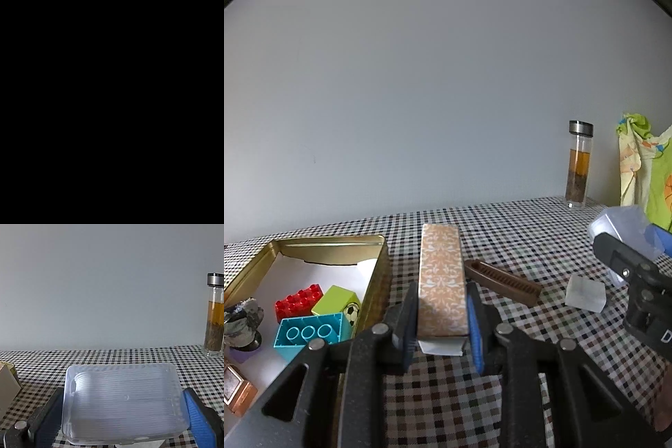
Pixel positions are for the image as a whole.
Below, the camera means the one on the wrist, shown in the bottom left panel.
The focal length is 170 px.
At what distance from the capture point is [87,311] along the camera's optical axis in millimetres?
442

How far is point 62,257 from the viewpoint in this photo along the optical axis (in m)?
0.401

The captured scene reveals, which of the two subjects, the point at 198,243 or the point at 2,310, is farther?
the point at 2,310

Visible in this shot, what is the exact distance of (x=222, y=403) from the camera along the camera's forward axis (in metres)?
0.207

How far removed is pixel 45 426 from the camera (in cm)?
7.1

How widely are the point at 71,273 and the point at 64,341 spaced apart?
0.185m

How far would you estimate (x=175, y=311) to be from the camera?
1.375ft

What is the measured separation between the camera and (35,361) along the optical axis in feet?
1.306

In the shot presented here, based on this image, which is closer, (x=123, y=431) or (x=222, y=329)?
(x=123, y=431)

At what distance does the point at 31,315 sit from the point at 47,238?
22.1 centimetres

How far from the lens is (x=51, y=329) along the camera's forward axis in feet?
1.533

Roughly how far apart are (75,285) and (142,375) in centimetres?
36.9

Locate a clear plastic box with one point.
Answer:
[121, 399]

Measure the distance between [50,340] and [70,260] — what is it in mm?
228

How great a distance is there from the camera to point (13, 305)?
0.460m

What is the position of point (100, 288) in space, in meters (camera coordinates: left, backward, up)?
(0.031, -0.421, 0.118)

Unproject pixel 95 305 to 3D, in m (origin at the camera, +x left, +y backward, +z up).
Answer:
(0.042, -0.435, 0.078)

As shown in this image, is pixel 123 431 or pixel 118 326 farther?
pixel 118 326
